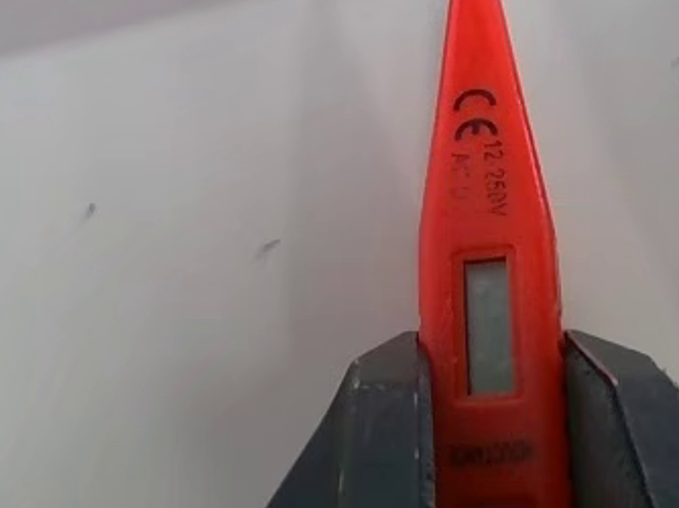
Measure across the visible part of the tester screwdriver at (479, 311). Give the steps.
True span ~ 1.6 cm
Opposite edges: (422, 314), (560, 308)
Span in the image = sqrt((560 - 422)**2 + (314 - 308)**2) = 138 px
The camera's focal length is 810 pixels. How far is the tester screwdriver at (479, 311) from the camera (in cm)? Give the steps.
Depth = focal length * true span / span in the image = 810 * 1.6 / 138 = 9.4 cm
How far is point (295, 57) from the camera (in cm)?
13.0
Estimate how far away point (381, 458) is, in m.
0.07
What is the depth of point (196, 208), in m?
0.12
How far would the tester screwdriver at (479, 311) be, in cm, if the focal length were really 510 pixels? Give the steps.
Depth = focal length * true span / span in the image = 510 * 1.6 / 138 = 5.9 cm
